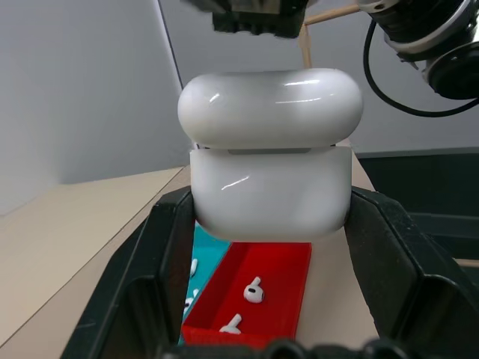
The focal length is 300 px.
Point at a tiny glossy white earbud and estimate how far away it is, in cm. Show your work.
Location: (253, 293)
Edges: (251, 283), (255, 303)
Apparent size = sqrt((255 - 251)^2 + (303 - 283)^2) = 20 px
Physical size ≈ 1.7 cm
Distance from the camera = focal length * physical size / apparent size = 300 * 1.7 / 20 = 25.5 cm
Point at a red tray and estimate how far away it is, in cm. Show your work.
Location: (227, 289)
Edges: (203, 291), (301, 297)
Apparent size = sqrt((301 - 203)^2 + (297 - 291)^2) = 98 px
Physical size ≈ 8.3 cm
Distance from the camera = focal length * physical size / apparent size = 300 * 8.3 / 98 = 25.4 cm
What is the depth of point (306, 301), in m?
0.25
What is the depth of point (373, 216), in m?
0.08
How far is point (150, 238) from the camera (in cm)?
6.8
